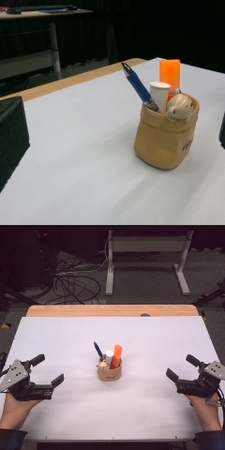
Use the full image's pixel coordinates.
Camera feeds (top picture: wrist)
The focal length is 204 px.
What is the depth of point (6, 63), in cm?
166.6
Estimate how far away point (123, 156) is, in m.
0.286
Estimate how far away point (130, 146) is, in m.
0.304
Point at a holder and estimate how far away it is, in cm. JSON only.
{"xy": [163, 136], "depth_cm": 24.2}
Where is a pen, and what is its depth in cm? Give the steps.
Pixel: (137, 86)
Edge pixels: (122, 62), (155, 110)
Size in pixels = sqrt((155 - 122)^2 + (110 - 62)^2) = 58 px
True size ≈ 7.1 cm
Depth = focal length * true size / size in pixels = 204 * 7.1 / 58 = 25.0 cm
